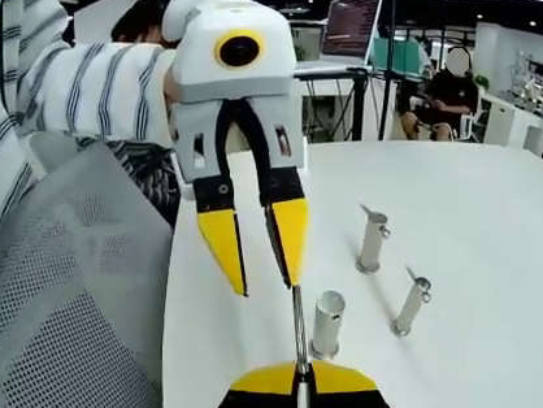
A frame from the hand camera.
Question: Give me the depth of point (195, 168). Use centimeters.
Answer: 15.8 centimeters.

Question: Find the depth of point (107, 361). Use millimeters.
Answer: 191 millimeters.

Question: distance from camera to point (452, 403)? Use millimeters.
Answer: 136 millimeters.

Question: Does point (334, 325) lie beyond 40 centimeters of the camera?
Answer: No.

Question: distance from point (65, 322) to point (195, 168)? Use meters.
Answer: 0.184 meters.

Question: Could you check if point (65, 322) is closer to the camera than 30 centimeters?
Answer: Yes.

